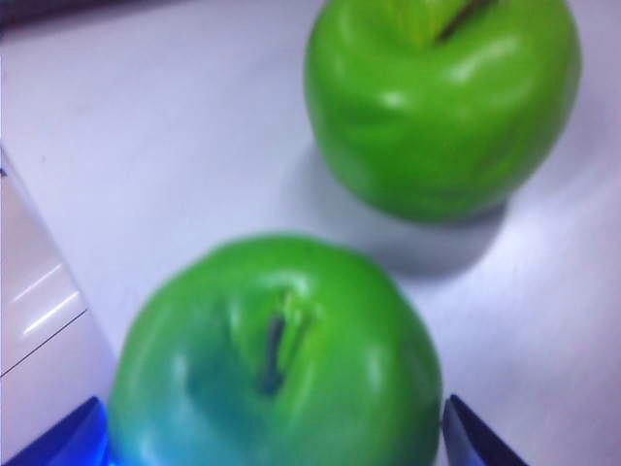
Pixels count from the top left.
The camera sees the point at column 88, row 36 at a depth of 0.237 m.
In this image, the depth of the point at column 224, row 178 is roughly 0.189 m.
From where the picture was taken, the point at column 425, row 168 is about 0.119 m away.
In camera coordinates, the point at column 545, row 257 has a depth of 0.156 m.
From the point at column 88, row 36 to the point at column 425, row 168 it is 0.211 m.
